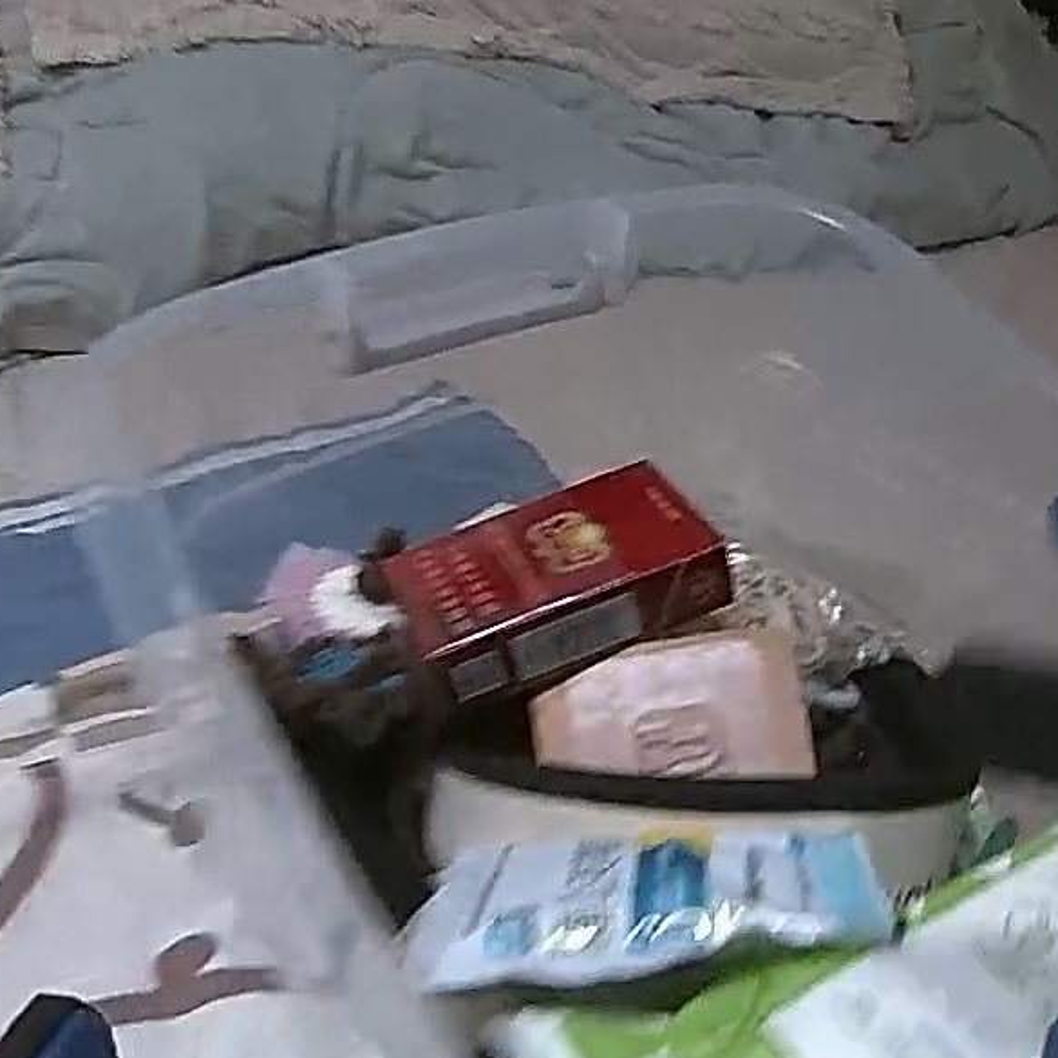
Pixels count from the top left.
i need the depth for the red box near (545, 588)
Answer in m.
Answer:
about 0.303 m
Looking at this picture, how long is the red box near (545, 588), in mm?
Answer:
about 90 mm
